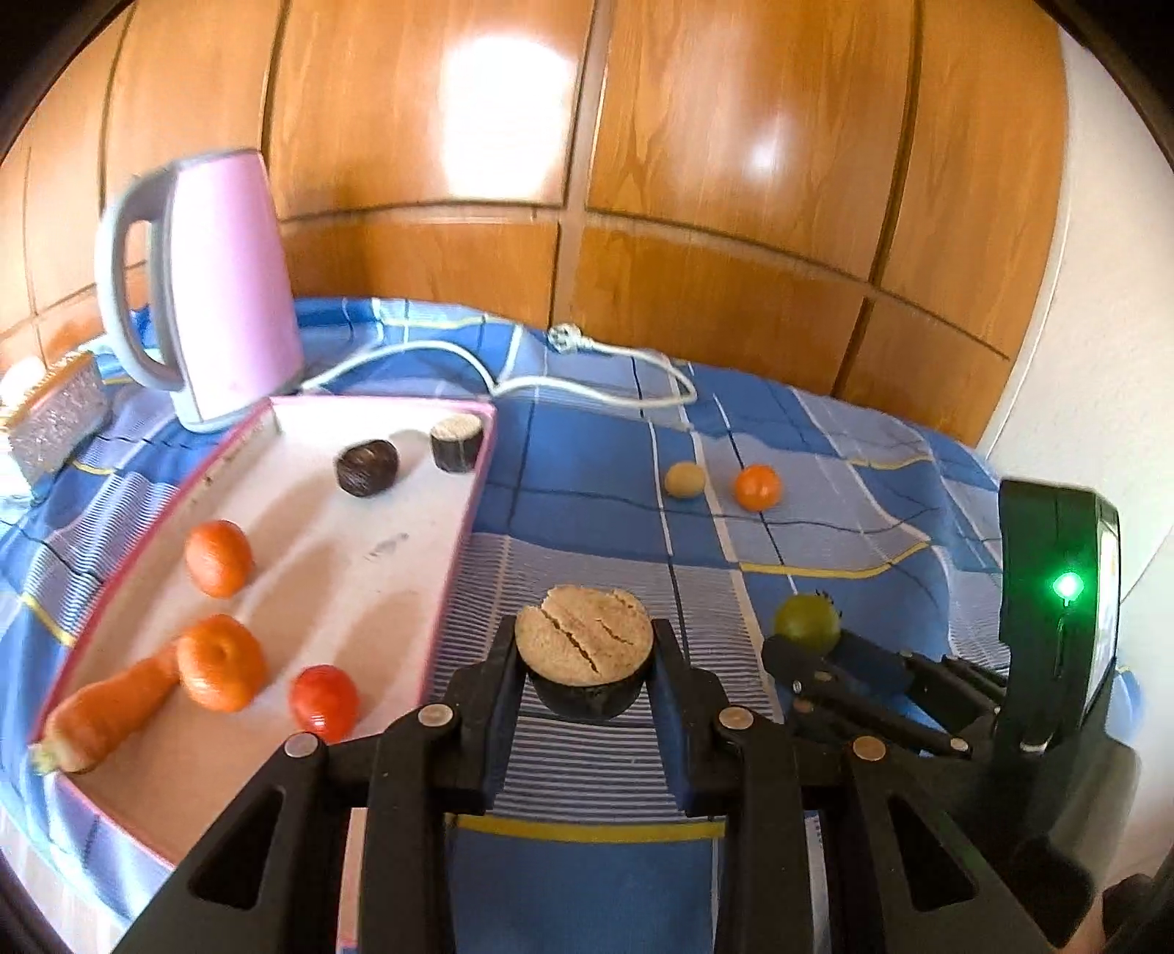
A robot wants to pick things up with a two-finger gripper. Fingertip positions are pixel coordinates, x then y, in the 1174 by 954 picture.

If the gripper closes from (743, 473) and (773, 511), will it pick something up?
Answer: Yes

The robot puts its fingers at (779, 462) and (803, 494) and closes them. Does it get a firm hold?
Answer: No

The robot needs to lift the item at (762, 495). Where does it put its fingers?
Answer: [[710, 489], [795, 491]]

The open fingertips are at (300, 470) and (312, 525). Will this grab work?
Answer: No

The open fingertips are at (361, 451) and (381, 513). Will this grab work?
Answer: Yes

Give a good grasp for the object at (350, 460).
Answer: [[322, 489], [416, 470]]

